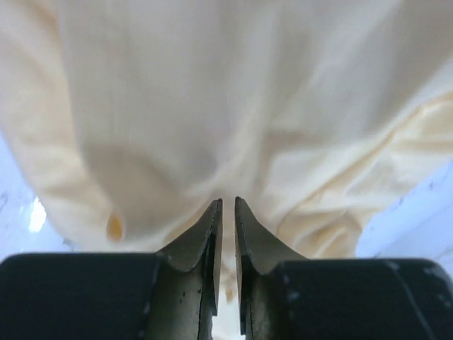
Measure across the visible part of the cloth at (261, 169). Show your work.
True size ~ 25.2 cm
Endpoints: (22, 169), (433, 169)
Size in pixels = 433 - 22 = 411 px
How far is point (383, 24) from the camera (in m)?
0.121
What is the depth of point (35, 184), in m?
0.148
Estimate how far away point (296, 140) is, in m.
0.155
